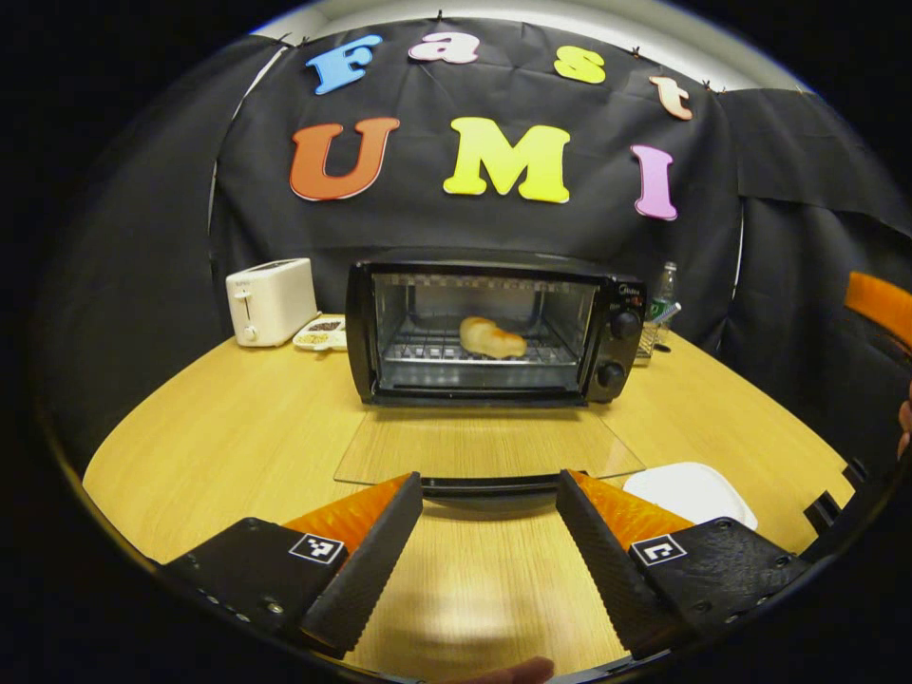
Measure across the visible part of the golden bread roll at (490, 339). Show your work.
Real span ≈ 8.3 cm
Edge pixels: (459, 330), (525, 349)
Span in the image = √((525 − 459)² + (349 − 330)²) = 69 px
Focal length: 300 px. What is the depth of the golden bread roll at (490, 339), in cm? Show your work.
Distance = focal length × real span ÷ span in the image = 300 × 8.3 ÷ 69 = 36.1 cm
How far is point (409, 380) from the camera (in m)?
0.34
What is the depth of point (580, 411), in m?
0.36
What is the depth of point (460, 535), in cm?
18.6
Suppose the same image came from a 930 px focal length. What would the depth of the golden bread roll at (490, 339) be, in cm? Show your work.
Distance = focal length × real span ÷ span in the image = 930 × 8.3 ÷ 69 = 111.9 cm
